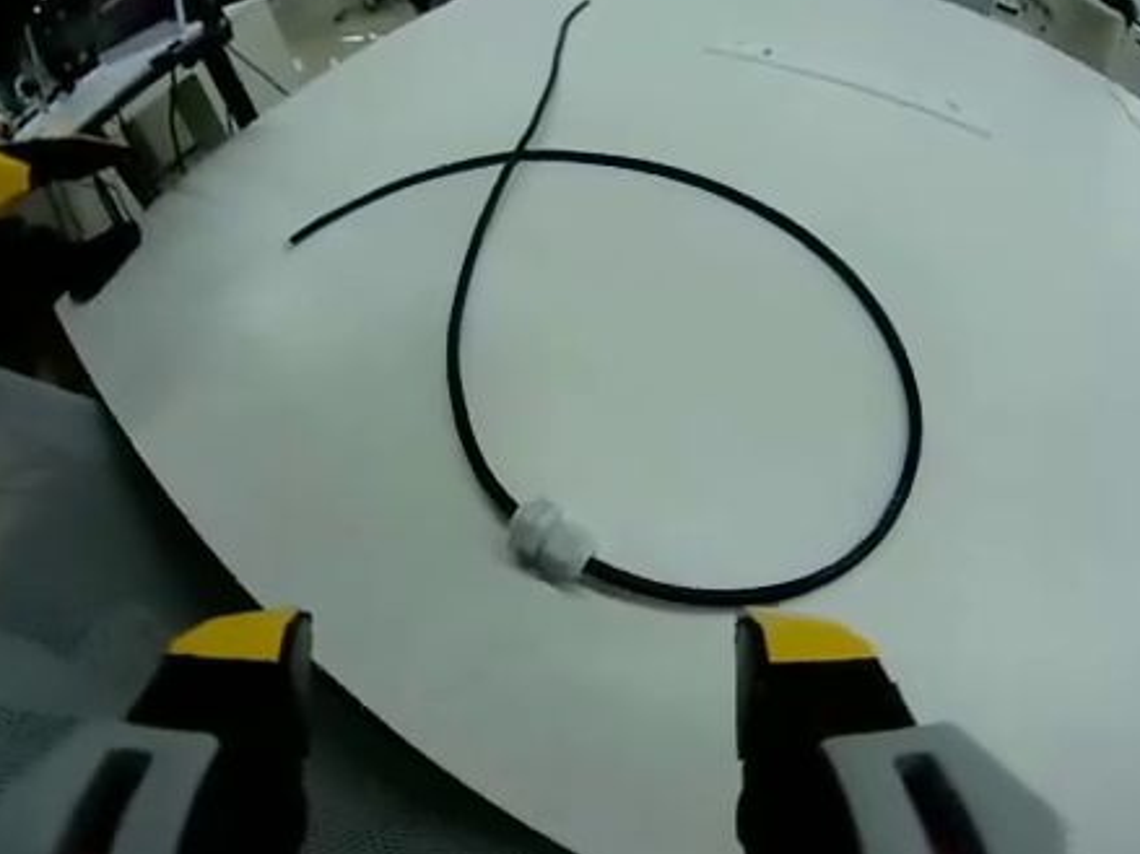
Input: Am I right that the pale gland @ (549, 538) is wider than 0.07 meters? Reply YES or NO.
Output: NO
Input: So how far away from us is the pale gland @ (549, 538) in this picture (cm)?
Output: around 19.2 centimeters
